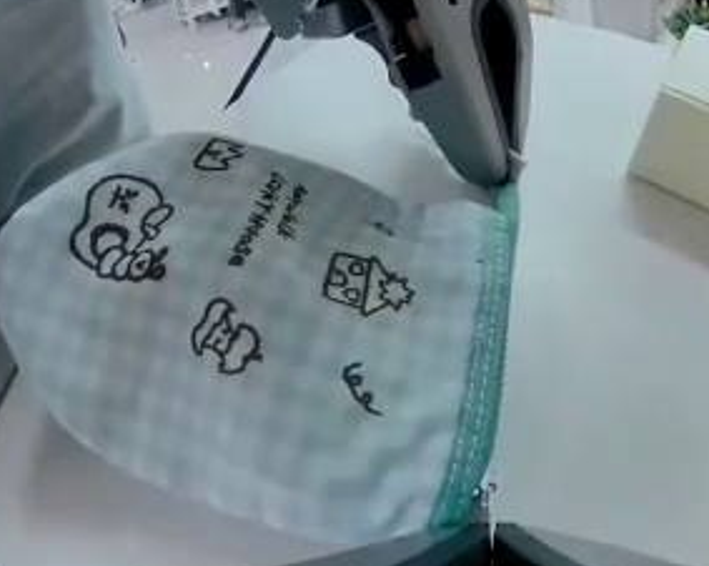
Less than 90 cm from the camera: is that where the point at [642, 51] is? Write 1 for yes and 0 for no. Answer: 1
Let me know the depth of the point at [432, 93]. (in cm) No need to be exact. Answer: 16
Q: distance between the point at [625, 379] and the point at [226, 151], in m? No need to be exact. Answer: 0.17
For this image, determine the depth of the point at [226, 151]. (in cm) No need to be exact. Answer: 15
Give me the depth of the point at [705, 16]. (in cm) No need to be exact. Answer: 25
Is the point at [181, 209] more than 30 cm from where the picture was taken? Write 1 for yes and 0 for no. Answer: 0
